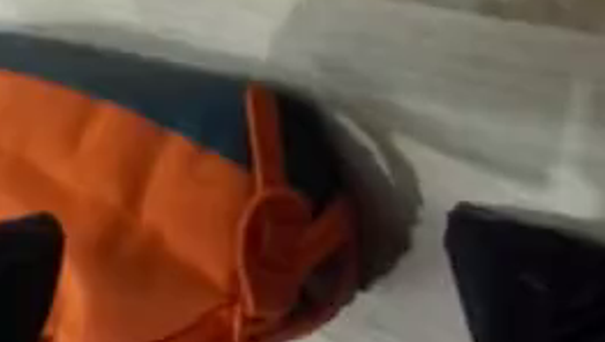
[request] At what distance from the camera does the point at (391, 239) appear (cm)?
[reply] 23.5 cm
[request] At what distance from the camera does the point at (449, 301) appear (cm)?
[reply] 23.3 cm
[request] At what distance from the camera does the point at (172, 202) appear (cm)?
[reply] 21.4 cm
